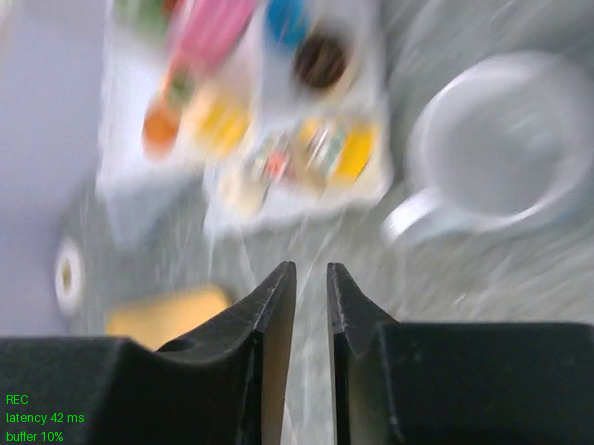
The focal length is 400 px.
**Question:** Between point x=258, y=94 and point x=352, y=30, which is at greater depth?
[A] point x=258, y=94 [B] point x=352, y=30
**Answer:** [B] point x=352, y=30

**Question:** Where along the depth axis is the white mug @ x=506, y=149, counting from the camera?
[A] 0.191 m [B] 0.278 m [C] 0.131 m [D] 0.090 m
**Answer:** [B] 0.278 m

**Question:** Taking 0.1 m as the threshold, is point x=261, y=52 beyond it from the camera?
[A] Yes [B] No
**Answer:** [A] Yes

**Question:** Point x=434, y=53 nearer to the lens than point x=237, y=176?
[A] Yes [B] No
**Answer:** [A] Yes

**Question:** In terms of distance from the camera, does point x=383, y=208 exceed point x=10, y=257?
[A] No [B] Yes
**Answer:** [A] No

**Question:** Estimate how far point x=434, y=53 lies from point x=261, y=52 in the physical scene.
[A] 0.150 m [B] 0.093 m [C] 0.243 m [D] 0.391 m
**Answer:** [A] 0.150 m

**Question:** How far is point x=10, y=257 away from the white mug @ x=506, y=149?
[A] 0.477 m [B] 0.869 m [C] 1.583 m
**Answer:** [B] 0.869 m

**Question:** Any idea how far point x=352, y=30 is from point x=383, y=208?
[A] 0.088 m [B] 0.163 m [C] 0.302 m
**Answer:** [B] 0.163 m

